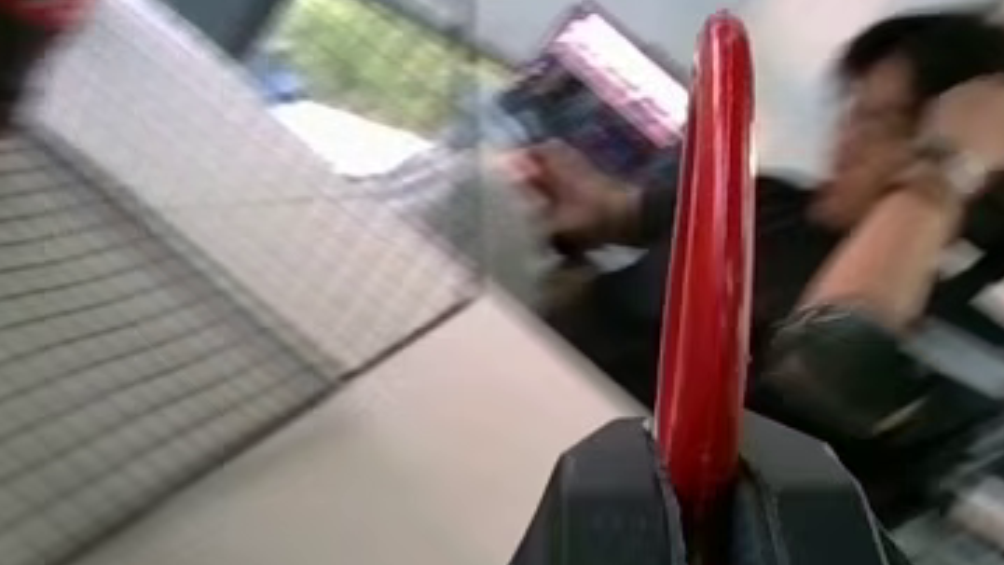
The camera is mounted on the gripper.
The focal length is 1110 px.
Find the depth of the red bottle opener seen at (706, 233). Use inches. 3.3 inches.
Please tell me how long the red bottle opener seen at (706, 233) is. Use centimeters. 4.5 centimeters.
